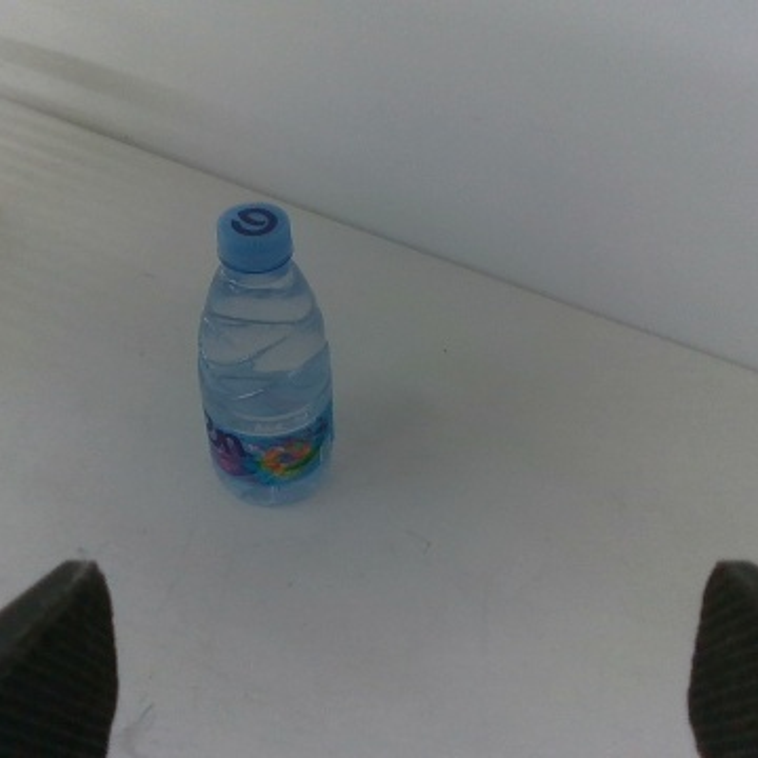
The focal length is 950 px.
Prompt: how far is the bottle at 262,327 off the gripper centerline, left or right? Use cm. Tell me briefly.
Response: Best guess: 4.7 cm to the left.

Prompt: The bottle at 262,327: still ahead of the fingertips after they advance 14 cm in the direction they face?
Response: Yes

